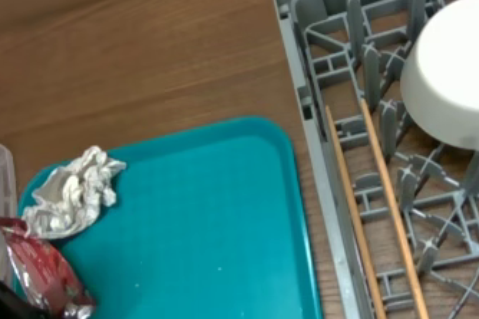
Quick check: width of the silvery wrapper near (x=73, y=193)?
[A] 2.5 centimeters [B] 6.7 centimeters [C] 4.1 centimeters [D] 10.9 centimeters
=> B
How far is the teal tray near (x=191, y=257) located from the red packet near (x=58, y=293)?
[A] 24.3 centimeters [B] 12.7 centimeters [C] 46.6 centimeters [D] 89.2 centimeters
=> B
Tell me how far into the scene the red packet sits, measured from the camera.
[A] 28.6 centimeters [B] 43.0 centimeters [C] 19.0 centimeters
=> B
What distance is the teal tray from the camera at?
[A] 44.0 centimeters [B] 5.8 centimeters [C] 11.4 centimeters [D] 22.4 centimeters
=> A
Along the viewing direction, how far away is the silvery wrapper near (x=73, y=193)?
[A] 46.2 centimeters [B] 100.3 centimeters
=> A
